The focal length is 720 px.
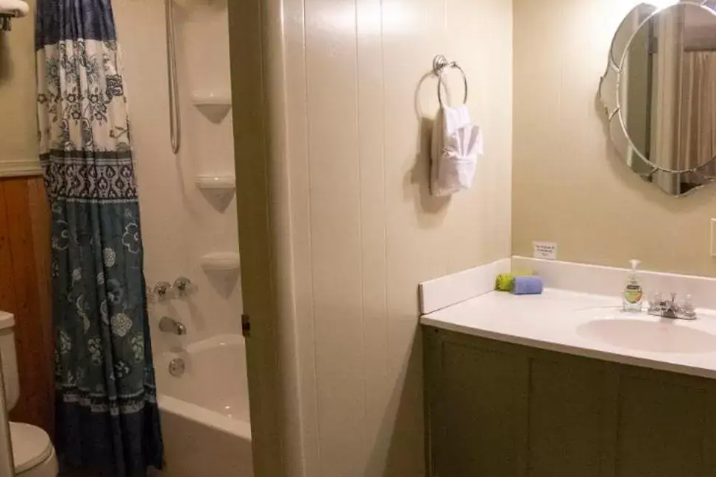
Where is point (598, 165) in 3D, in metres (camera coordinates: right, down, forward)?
(0.79, -0.24, 2.28)

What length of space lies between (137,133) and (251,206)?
1.55m

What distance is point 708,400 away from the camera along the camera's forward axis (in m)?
1.64

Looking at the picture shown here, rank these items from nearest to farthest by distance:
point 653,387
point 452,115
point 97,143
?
point 653,387 < point 452,115 < point 97,143

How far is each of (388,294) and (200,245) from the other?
1522 mm

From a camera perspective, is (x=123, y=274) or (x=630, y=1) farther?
(x=123, y=274)

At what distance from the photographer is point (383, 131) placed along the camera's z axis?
79.0 inches

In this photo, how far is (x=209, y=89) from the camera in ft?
10.8

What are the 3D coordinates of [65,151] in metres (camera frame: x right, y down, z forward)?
(-1.02, -0.31, 2.82)

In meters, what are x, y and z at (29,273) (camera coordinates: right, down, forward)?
(-1.24, 0.14, 3.05)

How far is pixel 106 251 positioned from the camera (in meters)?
2.81

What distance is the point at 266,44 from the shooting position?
5.60 ft

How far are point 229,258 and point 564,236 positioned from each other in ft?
5.16

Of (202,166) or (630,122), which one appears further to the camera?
(202,166)

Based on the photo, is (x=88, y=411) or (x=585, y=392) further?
(x=88, y=411)

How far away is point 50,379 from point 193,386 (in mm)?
533

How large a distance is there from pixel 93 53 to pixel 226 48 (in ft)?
2.32

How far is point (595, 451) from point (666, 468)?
0.20 meters

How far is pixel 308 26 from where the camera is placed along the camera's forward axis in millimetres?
1781

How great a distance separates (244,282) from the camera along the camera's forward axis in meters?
1.85

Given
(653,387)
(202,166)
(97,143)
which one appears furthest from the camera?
(202,166)

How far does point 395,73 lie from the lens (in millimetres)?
2021

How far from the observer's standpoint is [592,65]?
7.38 ft
